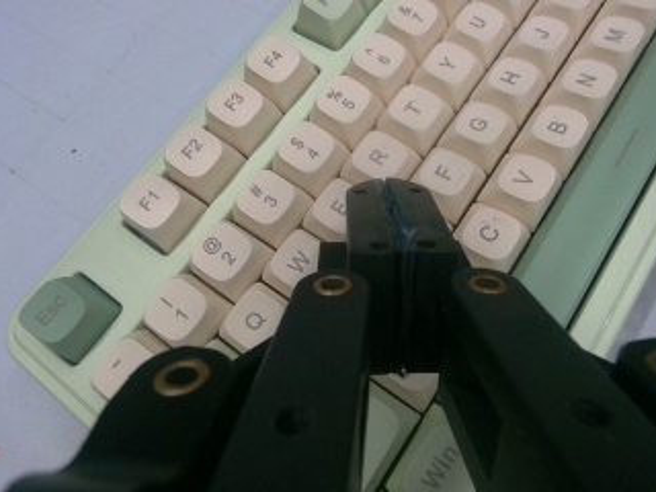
closest to lens, the point at (449, 173) or the point at (119, 189) - the point at (449, 173)
measured distance the point at (119, 189) to the point at (177, 97) - 2 inches
estimated depth of the point at (177, 97) - 8 inches
depth to the point at (62, 27) - 9 inches
